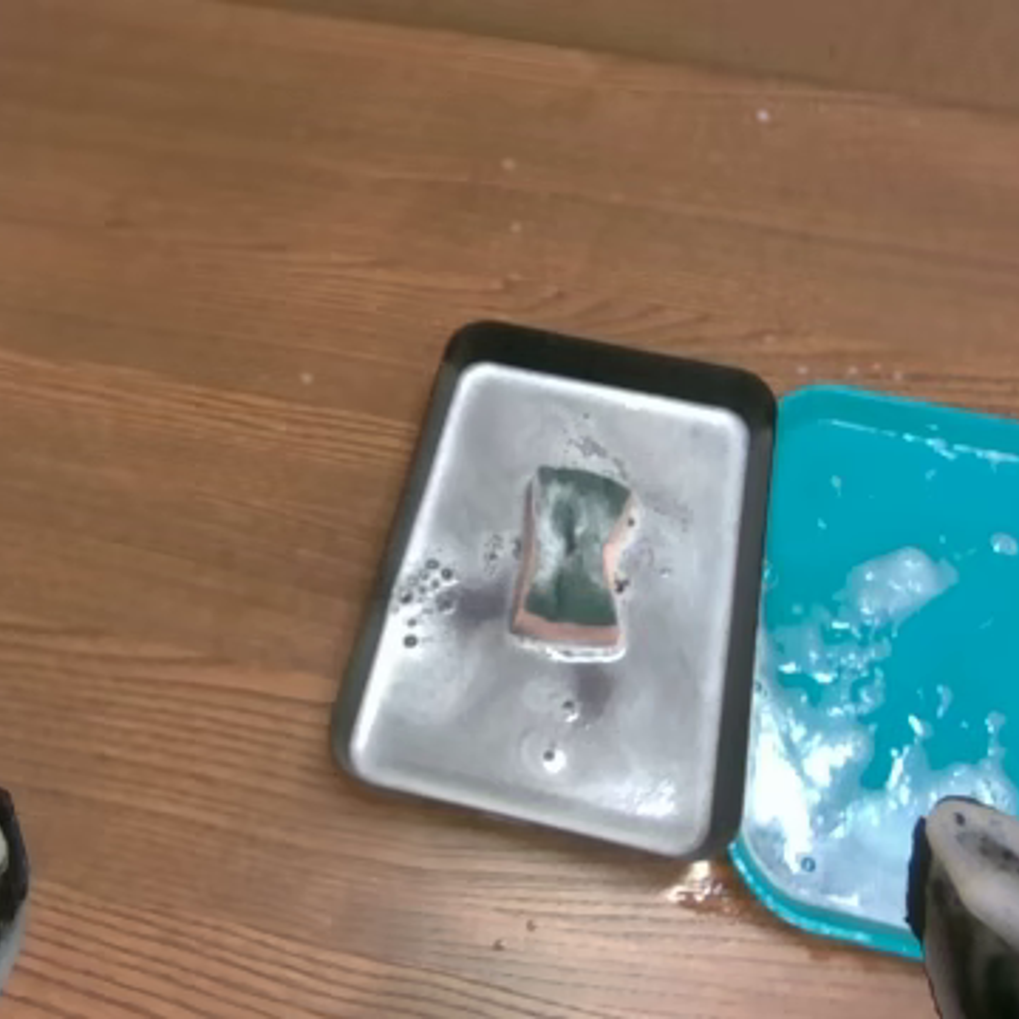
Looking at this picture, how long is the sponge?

9.3 centimeters

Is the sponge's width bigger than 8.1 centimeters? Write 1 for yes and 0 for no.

0

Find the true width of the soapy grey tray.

19.3 centimeters

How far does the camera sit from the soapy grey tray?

44.1 centimeters

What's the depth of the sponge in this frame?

47.9 centimeters

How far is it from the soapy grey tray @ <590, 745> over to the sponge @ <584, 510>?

11.9 centimeters

